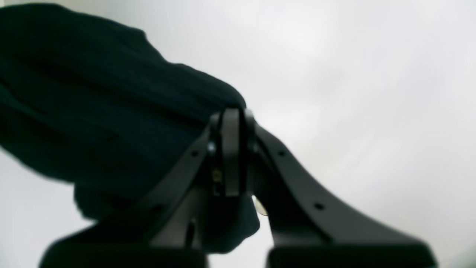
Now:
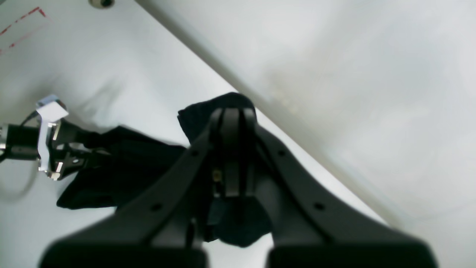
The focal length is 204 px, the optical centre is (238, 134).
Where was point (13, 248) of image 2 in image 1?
out of view
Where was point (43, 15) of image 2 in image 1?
out of view
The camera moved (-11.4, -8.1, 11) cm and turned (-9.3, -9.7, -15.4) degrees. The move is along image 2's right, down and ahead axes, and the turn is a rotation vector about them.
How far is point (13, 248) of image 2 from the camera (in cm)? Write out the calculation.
Same point in image 1: out of view, so can't triangulate
Estimated depth ~ 44.9 cm
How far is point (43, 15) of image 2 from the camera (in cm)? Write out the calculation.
Same point in image 1: out of view, so can't triangulate
Estimated depth ~ 57.1 cm
